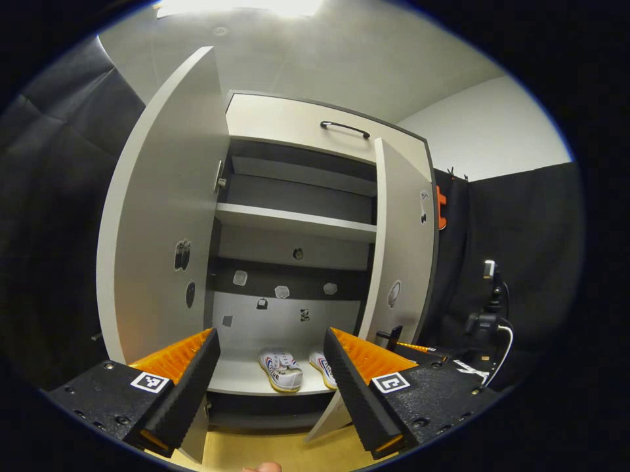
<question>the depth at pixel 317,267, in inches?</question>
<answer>26.0 in.</answer>
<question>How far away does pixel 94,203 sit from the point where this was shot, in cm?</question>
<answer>36.4 cm.</answer>
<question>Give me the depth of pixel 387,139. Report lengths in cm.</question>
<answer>46.3 cm.</answer>
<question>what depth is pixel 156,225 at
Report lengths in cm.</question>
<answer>12.6 cm.</answer>
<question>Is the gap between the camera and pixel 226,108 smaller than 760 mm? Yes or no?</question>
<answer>Yes.</answer>
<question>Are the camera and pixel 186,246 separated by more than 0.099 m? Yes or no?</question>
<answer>Yes.</answer>
